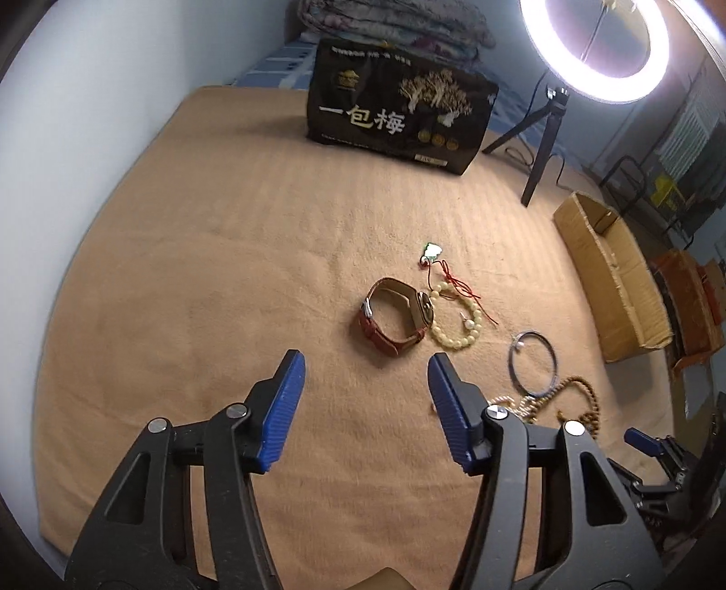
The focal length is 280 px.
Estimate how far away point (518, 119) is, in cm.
65.9
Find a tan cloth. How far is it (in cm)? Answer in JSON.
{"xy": [240, 244], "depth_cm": 23.8}
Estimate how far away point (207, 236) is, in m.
0.24
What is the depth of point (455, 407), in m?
0.08
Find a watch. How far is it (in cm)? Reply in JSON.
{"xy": [419, 304], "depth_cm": 22.7}
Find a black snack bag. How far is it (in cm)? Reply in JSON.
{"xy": [391, 101], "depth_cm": 29.3}
